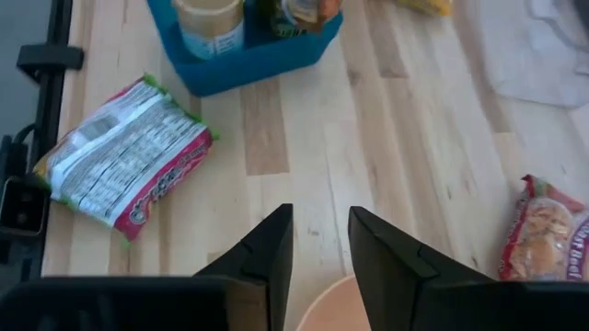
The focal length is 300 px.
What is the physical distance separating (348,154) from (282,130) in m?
0.08

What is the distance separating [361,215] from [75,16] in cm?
41.8

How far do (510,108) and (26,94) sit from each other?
22.69 inches

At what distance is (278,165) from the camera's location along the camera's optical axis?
323 millimetres

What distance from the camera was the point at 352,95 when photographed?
36.6 centimetres

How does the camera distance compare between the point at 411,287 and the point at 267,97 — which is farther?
the point at 267,97

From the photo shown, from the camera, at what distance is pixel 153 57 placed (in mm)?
342

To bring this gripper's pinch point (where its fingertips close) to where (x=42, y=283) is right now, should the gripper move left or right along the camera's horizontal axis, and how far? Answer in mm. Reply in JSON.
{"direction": "left", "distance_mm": 40}

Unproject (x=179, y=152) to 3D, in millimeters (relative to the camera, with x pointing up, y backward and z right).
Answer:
(14, -273, -106)

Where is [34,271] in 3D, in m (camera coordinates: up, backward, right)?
(-0.092, -0.260, -0.229)

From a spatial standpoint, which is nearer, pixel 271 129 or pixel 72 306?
pixel 72 306

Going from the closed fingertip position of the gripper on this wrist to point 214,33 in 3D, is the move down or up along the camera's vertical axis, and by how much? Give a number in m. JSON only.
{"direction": "up", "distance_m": 0.133}

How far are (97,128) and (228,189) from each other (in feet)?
0.43

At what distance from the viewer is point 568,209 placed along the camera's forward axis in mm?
302

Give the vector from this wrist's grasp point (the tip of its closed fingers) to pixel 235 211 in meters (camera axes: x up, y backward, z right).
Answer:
(-0.027, -0.192, -0.071)

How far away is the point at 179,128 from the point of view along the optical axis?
276mm

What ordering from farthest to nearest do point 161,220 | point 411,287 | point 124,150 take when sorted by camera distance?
1. point 161,220
2. point 124,150
3. point 411,287

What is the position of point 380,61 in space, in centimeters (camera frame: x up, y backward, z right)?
(13.8, -38.9, 11.2)

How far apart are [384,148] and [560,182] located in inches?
9.16

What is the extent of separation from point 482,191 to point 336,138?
185 mm

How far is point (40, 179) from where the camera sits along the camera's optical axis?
0.836ft

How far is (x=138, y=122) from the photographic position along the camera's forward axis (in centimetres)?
27.0

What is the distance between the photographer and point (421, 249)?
0.233 feet

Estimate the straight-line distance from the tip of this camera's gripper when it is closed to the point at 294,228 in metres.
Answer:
0.20

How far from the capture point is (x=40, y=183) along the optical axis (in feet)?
0.85

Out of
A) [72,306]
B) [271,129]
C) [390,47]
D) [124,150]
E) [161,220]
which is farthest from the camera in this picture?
[390,47]

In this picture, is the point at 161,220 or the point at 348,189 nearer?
the point at 161,220
